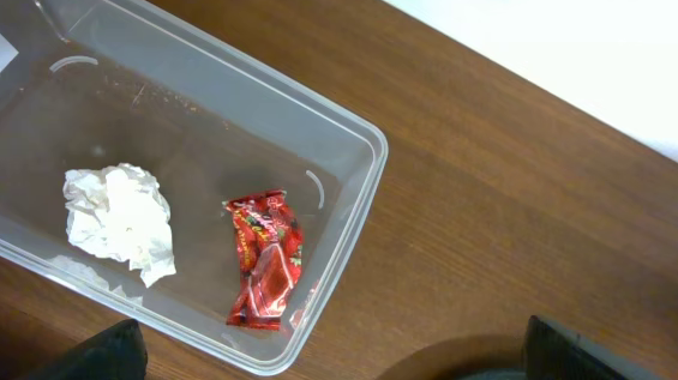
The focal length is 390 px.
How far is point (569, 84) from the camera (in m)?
0.445
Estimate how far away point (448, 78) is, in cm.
43.6
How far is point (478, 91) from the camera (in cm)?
44.0
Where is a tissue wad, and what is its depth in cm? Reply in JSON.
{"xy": [121, 218], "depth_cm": 28.7}
